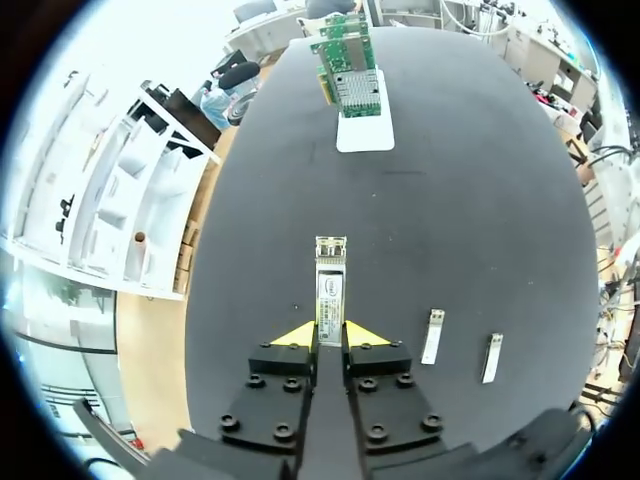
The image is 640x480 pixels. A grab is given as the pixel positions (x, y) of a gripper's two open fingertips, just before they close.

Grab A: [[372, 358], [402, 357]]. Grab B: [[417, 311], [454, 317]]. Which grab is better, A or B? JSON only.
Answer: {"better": "B", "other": "misses"}

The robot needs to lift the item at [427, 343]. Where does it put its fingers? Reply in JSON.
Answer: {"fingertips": [[415, 335], [447, 337]]}

